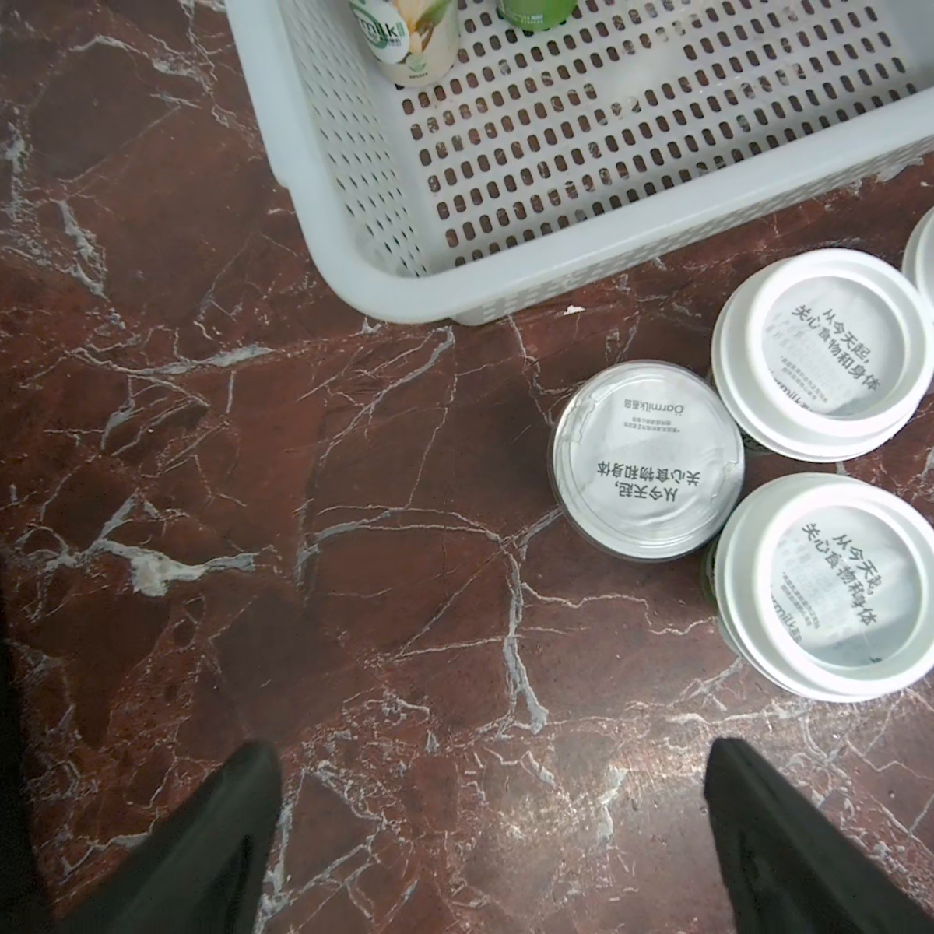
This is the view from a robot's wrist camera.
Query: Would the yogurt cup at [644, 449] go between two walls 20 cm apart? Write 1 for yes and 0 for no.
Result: 1
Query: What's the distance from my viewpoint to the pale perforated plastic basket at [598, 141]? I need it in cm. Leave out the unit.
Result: 27.9
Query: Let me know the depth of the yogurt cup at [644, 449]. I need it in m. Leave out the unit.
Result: 0.204
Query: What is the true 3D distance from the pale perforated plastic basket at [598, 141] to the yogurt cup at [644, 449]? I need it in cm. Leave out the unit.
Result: 17.3
